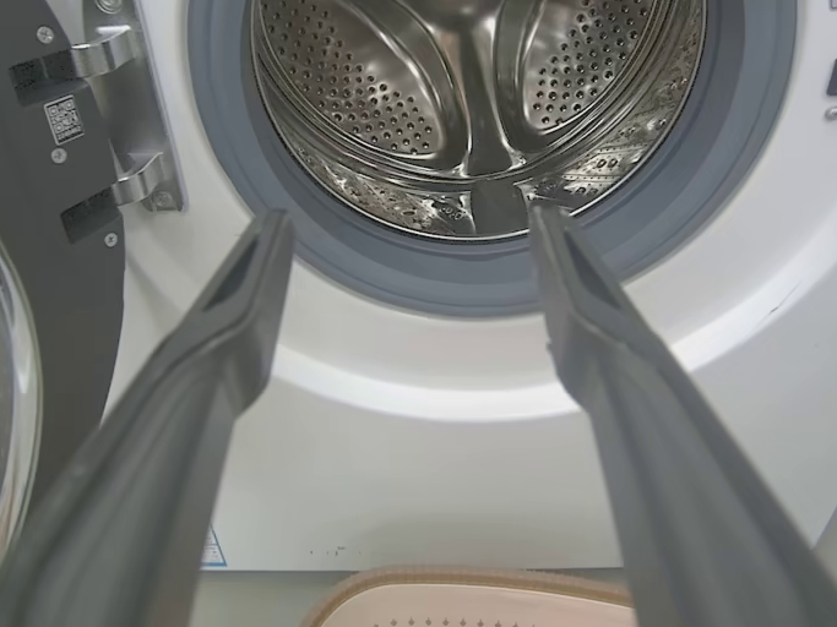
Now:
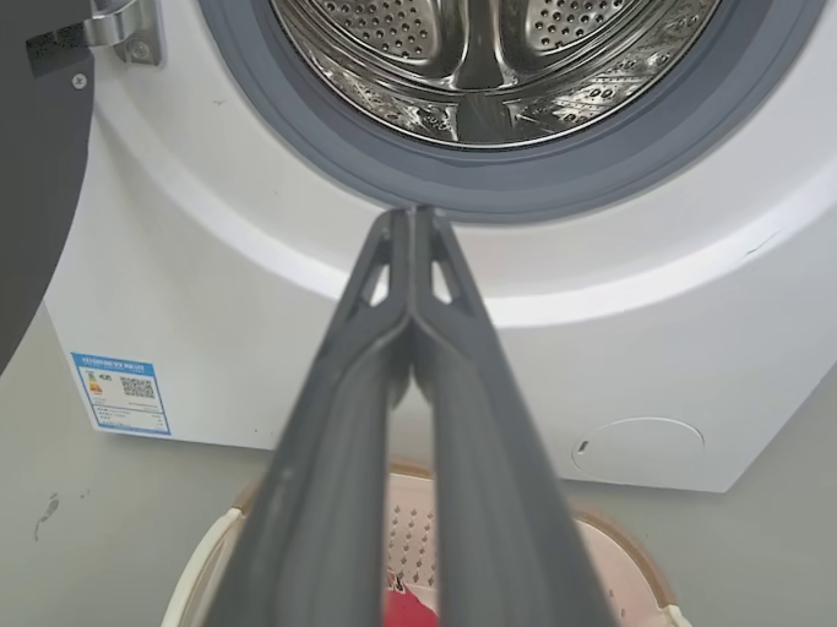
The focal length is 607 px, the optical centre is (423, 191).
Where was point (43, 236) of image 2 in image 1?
[89, 388]
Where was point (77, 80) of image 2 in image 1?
[109, 238]
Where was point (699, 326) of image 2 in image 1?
[738, 389]
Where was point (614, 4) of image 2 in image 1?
[605, 76]
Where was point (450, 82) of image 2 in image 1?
[460, 171]
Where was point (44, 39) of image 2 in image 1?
[77, 208]
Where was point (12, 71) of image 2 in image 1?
[51, 244]
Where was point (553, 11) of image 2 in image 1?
[548, 91]
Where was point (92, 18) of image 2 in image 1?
[118, 181]
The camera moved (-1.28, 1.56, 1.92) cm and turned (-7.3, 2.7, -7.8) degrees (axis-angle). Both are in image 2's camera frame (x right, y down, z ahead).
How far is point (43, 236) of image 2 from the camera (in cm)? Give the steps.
In image 1: (89, 388)
Lens distortion: small
With the camera's turn undone = (89, 388) rotated by (7.3, -2.7, 7.8) degrees = (42, 262)
Parallax in y = 262 - 236 = 26 px
Pixels from centre = 262 - 191 = 71 px
Depth = (focal length * move down - pixels from centre * move ahead) / parallax = (607 * 1.56 - 71 * 1.92) / 26 = (946.92 - 136.32) / 26 = 810.6 / 26 = 31.2 cm
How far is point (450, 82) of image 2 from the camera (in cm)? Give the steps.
In image 1: (460, 171)
Lens distortion: small
With the camera's turn undone = (460, 171) rotated by (7.3, -2.7, 7.8) degrees = (439, 97)
Parallax in y = 97 - 82 = 15 px
Pixels from centre = 97 - 191 = -94 px
Depth = (focal length * move down - pixels from centre * move ahead) / parallax = (607 * 1.56 - (-94) * 1.92) / 15 = (946.92 - (-180.48)) / 15 = 1127.4 / 15 = 75.2 cm
